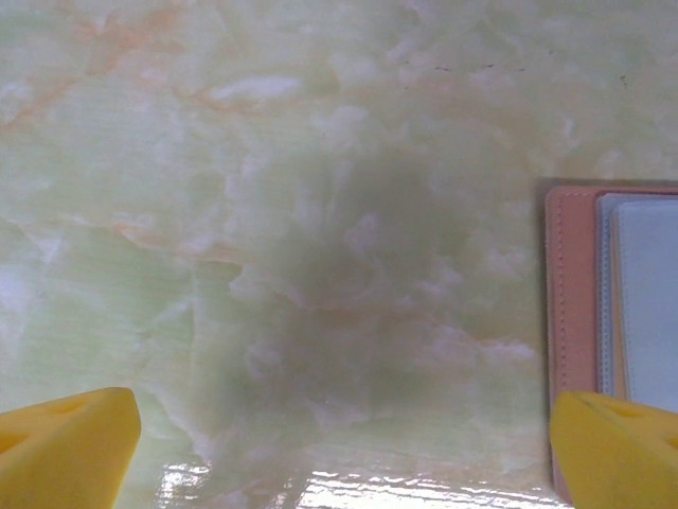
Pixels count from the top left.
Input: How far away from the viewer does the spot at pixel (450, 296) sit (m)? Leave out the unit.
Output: 0.142
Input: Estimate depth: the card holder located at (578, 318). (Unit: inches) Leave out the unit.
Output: 5.6
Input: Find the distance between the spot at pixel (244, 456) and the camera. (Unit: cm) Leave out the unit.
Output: 13.4
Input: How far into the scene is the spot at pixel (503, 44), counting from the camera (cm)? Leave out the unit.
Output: 15.0
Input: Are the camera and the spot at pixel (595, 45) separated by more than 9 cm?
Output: Yes
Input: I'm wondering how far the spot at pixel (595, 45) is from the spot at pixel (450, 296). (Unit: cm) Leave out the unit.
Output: 10.8
